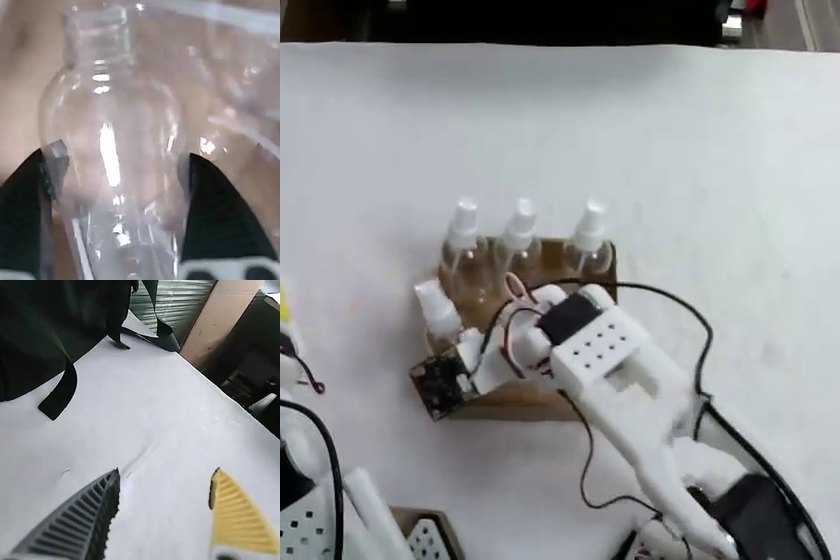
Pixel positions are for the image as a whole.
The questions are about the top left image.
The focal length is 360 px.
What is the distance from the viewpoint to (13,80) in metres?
0.15

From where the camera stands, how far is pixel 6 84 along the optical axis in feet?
0.48

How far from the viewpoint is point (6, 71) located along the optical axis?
0.471 ft

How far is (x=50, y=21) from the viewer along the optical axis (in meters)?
0.14

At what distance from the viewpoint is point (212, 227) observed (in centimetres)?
9.8

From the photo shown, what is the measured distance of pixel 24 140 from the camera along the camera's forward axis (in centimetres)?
16.0
